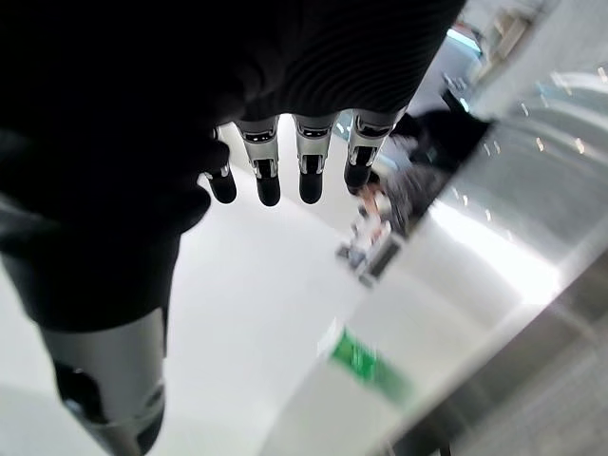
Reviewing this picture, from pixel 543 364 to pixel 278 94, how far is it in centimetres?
25.3

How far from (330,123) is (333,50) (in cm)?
5.4

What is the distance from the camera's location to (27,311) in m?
0.052

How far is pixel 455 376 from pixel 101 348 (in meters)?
0.260

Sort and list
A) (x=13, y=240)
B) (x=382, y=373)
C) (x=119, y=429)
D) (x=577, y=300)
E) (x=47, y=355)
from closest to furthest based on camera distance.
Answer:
1. (x=13, y=240)
2. (x=119, y=429)
3. (x=577, y=300)
4. (x=382, y=373)
5. (x=47, y=355)

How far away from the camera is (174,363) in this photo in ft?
2.977

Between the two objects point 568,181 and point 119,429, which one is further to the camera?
point 568,181

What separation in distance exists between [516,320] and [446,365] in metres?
0.071

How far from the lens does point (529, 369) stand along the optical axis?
21.3cm

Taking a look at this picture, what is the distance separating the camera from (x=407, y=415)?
266mm

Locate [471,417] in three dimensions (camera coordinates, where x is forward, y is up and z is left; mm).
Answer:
(242, -140, -146)

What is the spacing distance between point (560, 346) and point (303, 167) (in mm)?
209

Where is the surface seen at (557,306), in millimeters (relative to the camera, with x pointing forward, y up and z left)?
(193, -40, -172)

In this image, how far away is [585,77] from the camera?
34.0 centimetres

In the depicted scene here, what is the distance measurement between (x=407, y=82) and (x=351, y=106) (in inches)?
0.60

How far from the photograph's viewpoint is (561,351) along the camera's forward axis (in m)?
0.201

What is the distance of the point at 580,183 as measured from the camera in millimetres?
234

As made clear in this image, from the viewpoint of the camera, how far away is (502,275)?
261mm

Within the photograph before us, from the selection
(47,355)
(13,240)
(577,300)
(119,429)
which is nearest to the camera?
(13,240)

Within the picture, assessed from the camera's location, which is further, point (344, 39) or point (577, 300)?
point (577, 300)

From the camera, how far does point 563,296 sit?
7.49 inches

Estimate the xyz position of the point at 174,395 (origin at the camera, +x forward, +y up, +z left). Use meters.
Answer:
(0.838, -0.422, 0.318)

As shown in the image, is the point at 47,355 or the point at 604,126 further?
the point at 47,355
